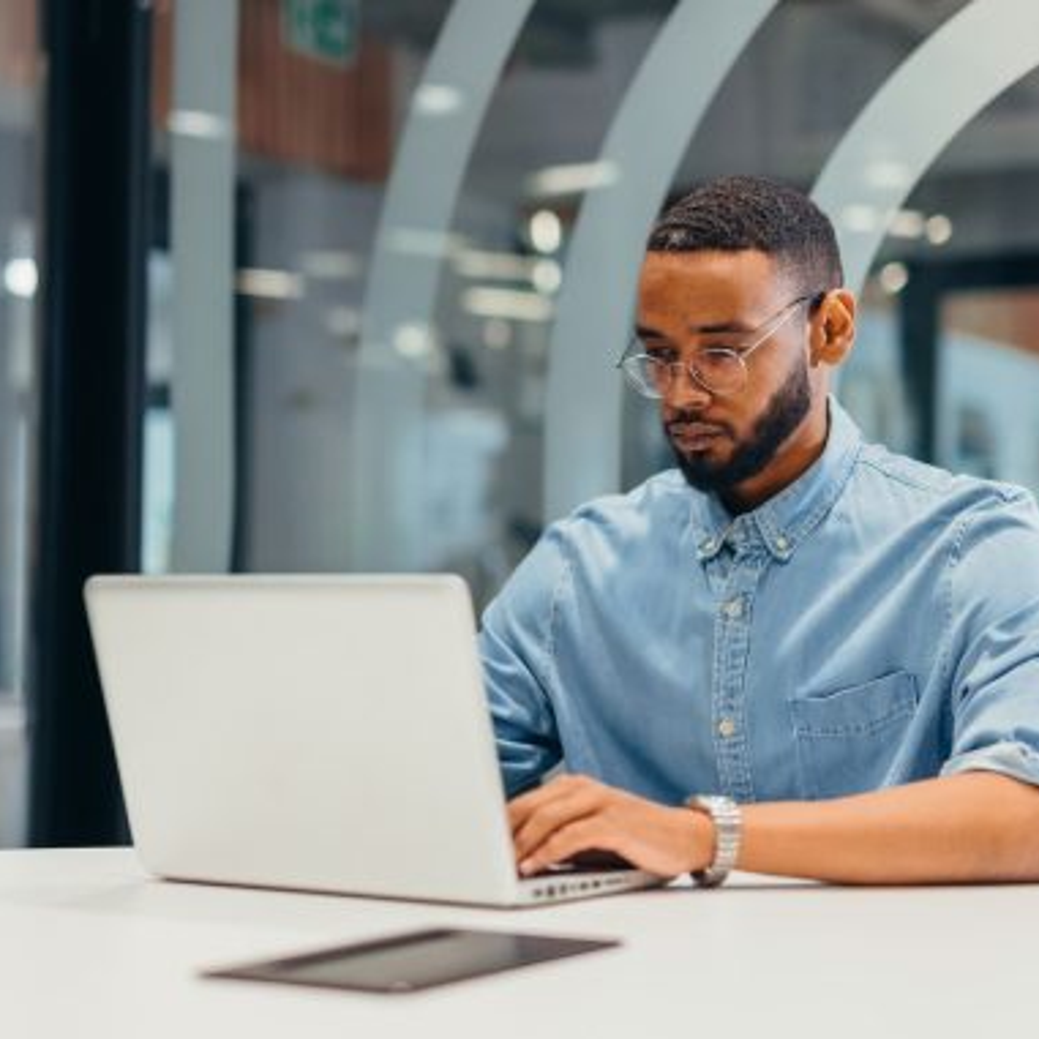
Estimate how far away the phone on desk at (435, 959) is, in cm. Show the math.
Opposite edges: (202, 974), (617, 943)
True size ≈ 28.8 cm
Size in pixels = √((617 - 202)² + (974 - 943)²) = 416 px
Focal length ≈ 2270 px
Depth = focal length × true size / size in pixels = 2270 × 28.8 / 416 = 157.2 cm
